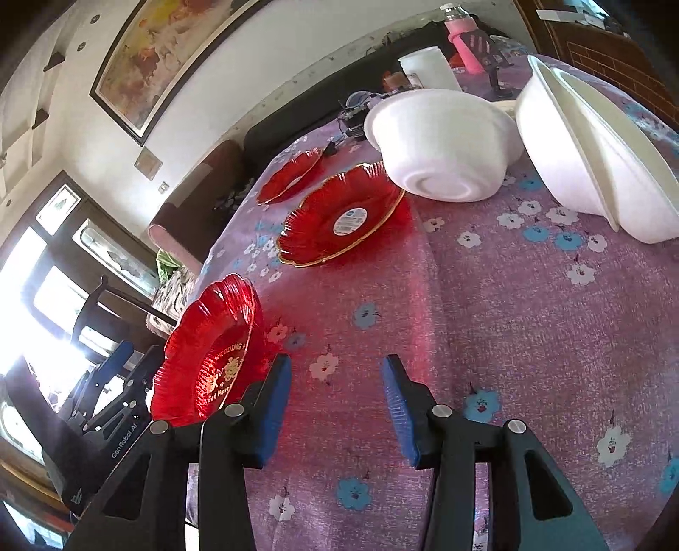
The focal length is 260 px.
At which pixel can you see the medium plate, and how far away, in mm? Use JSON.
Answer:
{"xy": [339, 214], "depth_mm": 309}

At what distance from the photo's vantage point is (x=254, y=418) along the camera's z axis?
72 mm

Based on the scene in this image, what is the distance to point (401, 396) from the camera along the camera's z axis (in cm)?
8.5

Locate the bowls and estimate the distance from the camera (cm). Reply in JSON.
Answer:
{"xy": [441, 143], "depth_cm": 13.7}

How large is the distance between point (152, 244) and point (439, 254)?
3.537 m

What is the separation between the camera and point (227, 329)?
0.307 meters

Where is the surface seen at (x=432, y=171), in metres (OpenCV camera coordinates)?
(0.066, -0.083, 0.156)

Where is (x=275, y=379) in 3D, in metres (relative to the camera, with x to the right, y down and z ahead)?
(-0.023, 0.033, 0.095)

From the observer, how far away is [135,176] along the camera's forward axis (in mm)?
1932

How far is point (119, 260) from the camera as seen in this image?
7.803ft

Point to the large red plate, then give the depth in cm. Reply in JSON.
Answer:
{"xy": [208, 352], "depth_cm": 30.6}

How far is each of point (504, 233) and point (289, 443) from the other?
22.8 cm

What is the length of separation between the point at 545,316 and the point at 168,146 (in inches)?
102.88

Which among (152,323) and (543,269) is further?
(152,323)

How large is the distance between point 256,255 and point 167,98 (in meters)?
2.129

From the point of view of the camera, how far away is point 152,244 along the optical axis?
271.0 cm

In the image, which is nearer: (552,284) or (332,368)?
(552,284)

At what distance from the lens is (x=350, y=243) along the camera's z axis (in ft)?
0.869

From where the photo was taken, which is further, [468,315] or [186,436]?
[468,315]

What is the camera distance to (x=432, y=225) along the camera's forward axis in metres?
0.213
